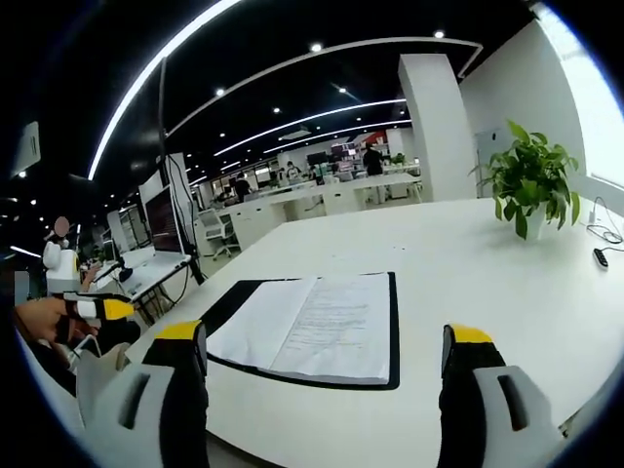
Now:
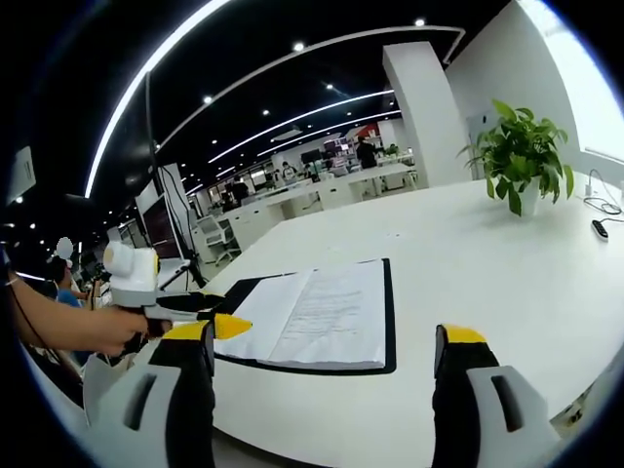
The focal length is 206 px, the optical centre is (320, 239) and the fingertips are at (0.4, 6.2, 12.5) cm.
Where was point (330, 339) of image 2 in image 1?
[334, 352]
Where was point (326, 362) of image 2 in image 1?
[330, 375]
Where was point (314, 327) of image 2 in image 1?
[318, 338]
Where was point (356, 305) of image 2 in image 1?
[361, 319]
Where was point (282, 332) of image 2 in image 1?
[284, 341]
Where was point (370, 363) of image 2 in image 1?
[374, 379]
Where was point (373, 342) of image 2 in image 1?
[378, 359]
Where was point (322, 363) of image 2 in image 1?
[326, 376]
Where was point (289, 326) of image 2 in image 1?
[292, 335]
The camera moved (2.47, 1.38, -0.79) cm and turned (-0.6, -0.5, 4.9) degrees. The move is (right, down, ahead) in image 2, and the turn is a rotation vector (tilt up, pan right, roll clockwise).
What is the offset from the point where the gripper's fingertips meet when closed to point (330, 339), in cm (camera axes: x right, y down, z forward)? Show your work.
Same point in image 1: (334, 352)
Lens distortion: too large to triangulate
Estimated depth ≈ 29.8 cm
Right of the camera ≈ 1.5 cm
Down from the camera ≈ 15.9 cm
From the fingertips = (right, down, depth) − fingertips = (1.5, 15.9, 29.8) − (0.4, 6.2, 12.5) = (1.1, 9.7, 17.3) cm
Is that point where the fingertips would close? no
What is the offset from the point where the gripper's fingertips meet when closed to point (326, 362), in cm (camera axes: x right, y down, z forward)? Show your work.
Same point in image 1: (330, 375)
Lens distortion: too large to triangulate
Estimated depth ≈ 25.7 cm
Right of the camera ≈ 0.8 cm
Down from the camera ≈ 17.5 cm
From the fingertips = (right, down, depth) − fingertips = (0.8, 17.5, 25.7) − (0.4, 6.2, 12.5) = (0.4, 11.3, 13.2) cm
Is that point where the fingertips would close? no
